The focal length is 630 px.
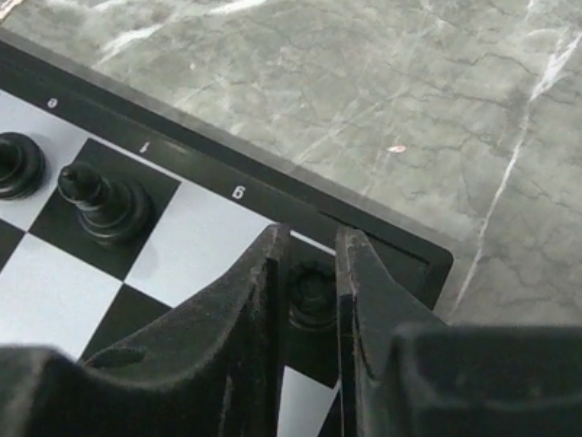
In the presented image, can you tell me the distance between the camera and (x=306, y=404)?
16.6 cm

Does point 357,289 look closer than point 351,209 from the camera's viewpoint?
Yes

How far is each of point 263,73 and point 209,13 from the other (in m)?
0.030

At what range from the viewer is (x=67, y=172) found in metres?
0.157

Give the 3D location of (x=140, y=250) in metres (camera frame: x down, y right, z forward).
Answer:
(0.008, -0.041, 0.178)

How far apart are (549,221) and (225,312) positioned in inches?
5.18

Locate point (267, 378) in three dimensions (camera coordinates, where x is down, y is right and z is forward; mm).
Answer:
(26, -4, 106)

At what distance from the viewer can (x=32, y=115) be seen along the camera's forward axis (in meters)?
0.191

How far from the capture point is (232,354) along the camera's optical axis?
7.7 centimetres

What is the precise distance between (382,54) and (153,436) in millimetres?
175

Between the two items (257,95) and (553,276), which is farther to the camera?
(257,95)

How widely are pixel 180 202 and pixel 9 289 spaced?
0.051 meters

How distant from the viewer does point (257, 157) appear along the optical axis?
0.657 feet

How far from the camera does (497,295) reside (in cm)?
18.5

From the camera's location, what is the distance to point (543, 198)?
0.626ft

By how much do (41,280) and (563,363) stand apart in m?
0.167

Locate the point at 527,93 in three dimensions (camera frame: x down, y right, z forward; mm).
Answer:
(-41, 78, 200)

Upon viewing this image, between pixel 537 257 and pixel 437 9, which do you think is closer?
pixel 537 257

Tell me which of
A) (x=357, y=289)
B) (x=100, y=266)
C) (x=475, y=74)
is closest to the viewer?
(x=357, y=289)

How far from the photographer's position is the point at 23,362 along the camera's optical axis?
0.035 m

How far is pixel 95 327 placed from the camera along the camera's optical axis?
0.174 metres

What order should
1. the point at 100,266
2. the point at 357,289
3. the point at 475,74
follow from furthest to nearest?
the point at 475,74 > the point at 100,266 > the point at 357,289

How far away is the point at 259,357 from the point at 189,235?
8.9 cm
